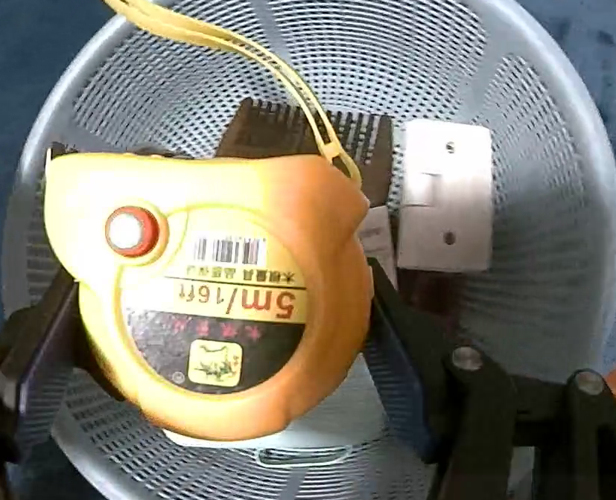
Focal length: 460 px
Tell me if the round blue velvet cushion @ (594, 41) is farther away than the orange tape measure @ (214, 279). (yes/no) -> yes
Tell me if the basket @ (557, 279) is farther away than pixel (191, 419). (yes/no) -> yes
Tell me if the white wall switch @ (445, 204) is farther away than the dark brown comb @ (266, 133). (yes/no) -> no
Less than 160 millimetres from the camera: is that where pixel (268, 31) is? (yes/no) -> no
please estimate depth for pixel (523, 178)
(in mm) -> The camera is 179 millimetres from pixel (523, 178).
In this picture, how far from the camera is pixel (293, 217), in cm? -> Roughly 9.1 centimetres.
